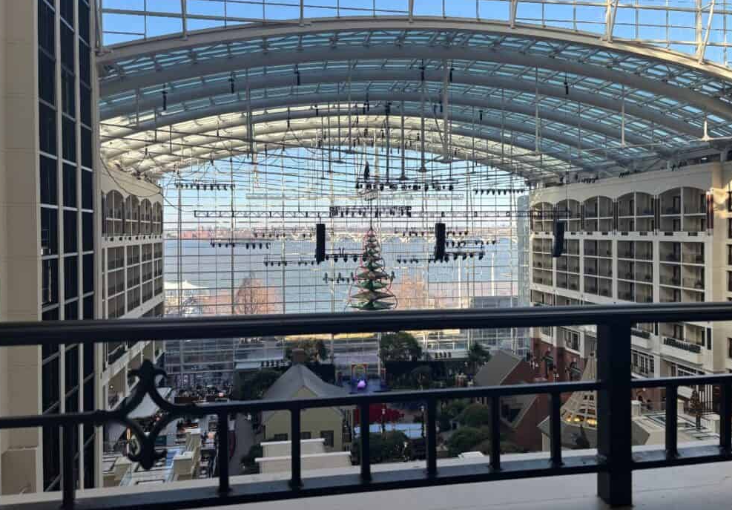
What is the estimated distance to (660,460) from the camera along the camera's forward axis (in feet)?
4.69

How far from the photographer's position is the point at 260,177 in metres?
26.6

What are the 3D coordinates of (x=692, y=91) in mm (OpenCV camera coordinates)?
(7260, -3629, 14096)

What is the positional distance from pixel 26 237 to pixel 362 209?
1747 cm

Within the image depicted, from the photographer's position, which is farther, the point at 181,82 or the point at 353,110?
the point at 353,110

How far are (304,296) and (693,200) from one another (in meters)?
14.9

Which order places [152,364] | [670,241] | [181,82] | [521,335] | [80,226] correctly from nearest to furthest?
[152,364]
[80,226]
[181,82]
[670,241]
[521,335]

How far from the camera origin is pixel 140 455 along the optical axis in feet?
3.75

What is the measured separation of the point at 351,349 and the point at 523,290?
17.5 metres

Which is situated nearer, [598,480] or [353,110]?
[598,480]

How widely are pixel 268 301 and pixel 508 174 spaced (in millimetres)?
10780

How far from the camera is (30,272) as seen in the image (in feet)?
21.0

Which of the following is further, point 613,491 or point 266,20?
point 266,20

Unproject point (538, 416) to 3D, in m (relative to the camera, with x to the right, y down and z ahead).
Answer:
(0.58, 0.54, 2.13)

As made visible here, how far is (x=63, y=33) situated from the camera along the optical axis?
25.9 feet

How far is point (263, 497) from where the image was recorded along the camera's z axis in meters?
1.22

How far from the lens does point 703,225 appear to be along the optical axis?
1809 centimetres

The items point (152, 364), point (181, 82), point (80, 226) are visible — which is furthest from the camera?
point (181, 82)

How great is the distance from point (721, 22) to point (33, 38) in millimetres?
12279

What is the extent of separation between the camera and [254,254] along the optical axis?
2638 centimetres

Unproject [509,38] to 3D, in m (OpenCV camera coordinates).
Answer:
(2.93, -4.40, 12.91)

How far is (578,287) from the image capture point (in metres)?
24.1

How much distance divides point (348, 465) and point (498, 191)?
809 inches
